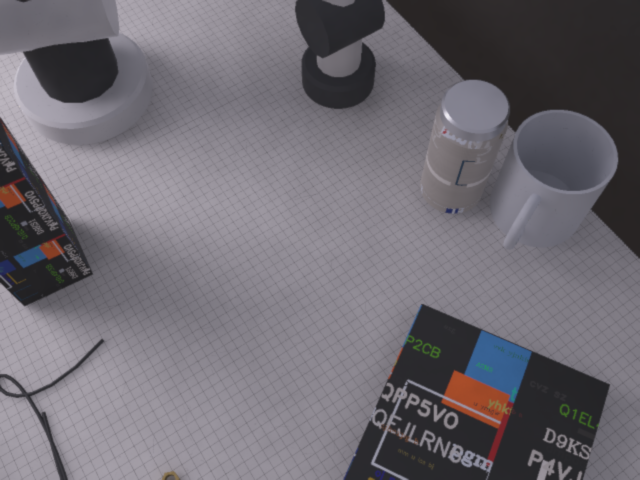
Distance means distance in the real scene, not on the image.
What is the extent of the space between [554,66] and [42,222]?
614 millimetres

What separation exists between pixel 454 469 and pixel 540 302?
18.0 cm

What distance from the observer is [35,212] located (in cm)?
52.6

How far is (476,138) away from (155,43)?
0.408 metres

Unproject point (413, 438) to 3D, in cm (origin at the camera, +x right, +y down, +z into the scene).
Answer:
(7.5, 15.8, 54.1)

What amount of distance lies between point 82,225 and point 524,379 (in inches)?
17.04

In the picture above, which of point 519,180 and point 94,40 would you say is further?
point 94,40

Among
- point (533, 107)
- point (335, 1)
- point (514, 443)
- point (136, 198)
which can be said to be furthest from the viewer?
point (533, 107)

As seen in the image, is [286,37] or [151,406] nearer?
[151,406]

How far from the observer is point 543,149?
65.1 centimetres

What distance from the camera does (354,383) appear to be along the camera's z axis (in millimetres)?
586

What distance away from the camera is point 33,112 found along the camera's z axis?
0.682m

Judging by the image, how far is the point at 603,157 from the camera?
602 millimetres

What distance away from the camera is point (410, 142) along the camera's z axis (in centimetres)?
70.5

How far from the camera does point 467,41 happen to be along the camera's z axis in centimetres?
95.4

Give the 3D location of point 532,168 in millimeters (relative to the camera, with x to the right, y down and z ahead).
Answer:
(213, -72, 680)

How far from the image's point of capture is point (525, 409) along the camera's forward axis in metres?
0.551
